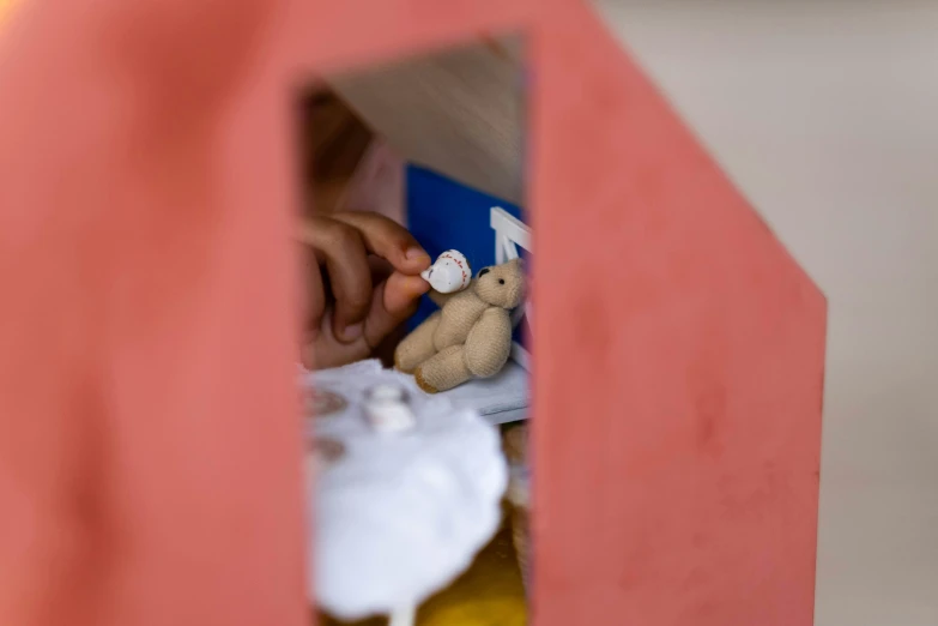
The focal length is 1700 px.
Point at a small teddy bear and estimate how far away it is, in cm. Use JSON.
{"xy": [465, 331], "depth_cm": 57.7}
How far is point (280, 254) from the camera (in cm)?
43.3
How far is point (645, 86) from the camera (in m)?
0.472
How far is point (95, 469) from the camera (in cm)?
43.8
